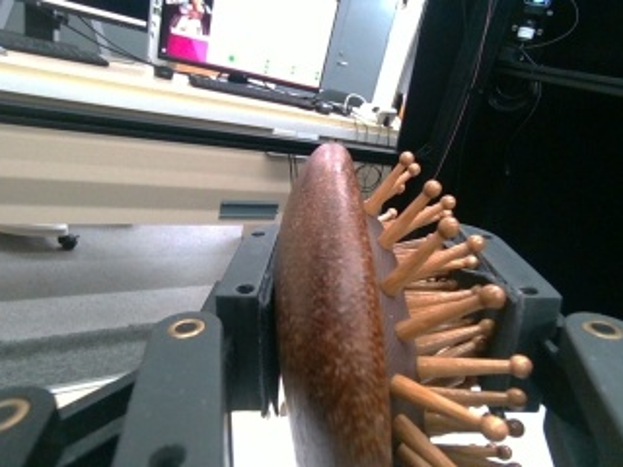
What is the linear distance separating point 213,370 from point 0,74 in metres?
1.185

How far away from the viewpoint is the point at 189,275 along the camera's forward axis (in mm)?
1698

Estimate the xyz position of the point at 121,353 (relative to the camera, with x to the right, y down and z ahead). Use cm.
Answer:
(-55.9, 35.4, 126.2)

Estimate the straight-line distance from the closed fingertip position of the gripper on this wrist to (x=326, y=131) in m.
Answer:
1.377

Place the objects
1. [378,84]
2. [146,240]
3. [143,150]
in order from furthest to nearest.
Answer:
[378,84], [146,240], [143,150]

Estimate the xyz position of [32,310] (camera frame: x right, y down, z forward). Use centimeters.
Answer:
(-85.7, 23.6, 131.8)

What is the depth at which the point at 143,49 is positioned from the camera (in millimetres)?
1519

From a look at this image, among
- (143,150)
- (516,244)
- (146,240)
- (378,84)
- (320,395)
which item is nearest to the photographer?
(320,395)

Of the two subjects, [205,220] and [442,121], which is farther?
[205,220]

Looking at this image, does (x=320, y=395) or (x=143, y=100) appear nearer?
(x=320, y=395)

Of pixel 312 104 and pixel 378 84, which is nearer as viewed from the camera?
pixel 312 104

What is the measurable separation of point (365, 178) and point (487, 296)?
5.162 feet

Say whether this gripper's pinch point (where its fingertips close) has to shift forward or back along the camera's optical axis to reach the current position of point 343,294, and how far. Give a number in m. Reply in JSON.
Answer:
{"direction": "back", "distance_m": 0.041}

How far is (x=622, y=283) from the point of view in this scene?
1.067 metres

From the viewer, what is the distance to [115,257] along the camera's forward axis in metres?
1.691

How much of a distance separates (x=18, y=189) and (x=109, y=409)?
1.299 metres

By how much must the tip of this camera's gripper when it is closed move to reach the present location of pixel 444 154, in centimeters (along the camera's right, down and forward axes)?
(39.5, -24.9, 116.6)

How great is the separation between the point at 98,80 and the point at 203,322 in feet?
3.934

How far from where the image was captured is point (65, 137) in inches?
43.89

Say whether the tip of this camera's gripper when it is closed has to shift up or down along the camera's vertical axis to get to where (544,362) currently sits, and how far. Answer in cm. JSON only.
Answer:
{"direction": "down", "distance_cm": 1.7}

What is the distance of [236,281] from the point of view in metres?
0.088

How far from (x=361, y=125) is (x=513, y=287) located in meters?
1.485

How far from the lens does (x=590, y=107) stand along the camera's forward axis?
1.095m

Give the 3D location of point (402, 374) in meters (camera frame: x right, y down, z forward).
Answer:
(0.017, 0.027, 0.080)

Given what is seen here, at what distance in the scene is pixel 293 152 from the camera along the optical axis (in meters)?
1.075

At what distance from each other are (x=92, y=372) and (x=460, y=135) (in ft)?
4.145

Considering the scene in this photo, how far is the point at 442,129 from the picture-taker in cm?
127.8
